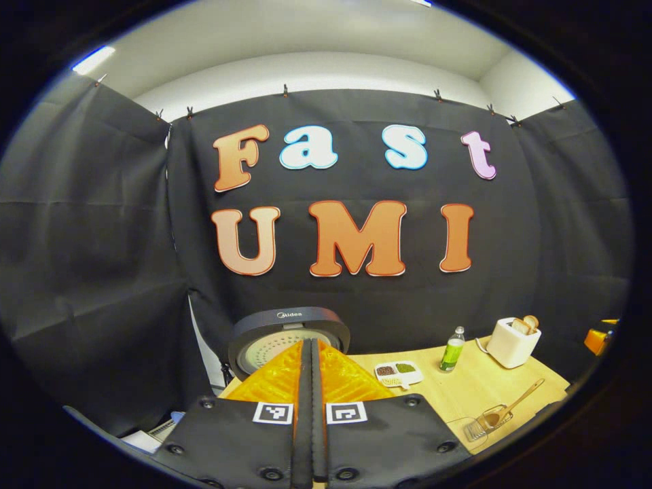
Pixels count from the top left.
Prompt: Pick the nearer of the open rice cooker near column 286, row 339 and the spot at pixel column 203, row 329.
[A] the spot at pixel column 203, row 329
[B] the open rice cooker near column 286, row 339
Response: B

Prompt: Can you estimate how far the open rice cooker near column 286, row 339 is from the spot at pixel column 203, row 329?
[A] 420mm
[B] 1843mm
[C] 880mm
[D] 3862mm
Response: C

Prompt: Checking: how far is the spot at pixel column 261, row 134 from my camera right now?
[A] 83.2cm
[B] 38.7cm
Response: A

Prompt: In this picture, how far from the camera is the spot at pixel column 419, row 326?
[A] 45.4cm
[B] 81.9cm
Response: B

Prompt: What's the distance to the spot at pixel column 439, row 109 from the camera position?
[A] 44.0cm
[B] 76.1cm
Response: B

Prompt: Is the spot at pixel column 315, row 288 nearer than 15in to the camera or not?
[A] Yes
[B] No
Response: B

